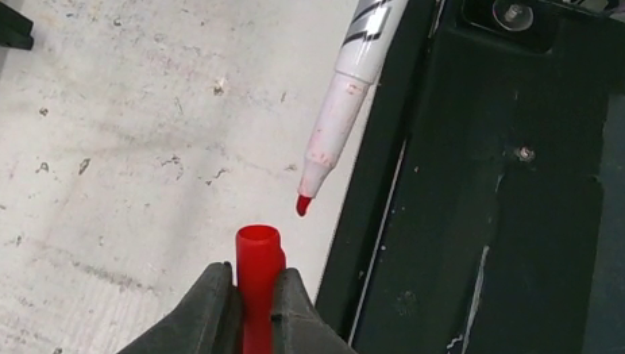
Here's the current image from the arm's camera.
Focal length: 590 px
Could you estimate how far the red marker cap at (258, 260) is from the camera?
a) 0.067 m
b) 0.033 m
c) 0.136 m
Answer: c) 0.136 m
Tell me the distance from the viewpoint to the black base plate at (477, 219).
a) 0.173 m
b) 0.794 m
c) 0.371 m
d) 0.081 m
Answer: c) 0.371 m
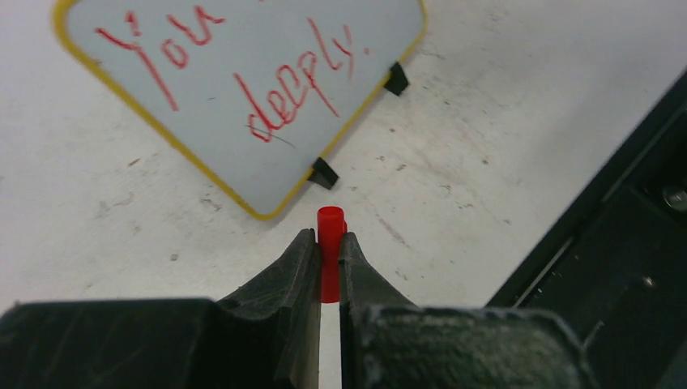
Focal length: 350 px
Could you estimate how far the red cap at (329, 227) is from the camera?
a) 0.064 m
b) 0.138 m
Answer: b) 0.138 m
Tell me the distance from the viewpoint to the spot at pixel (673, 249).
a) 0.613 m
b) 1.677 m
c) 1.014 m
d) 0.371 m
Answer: d) 0.371 m
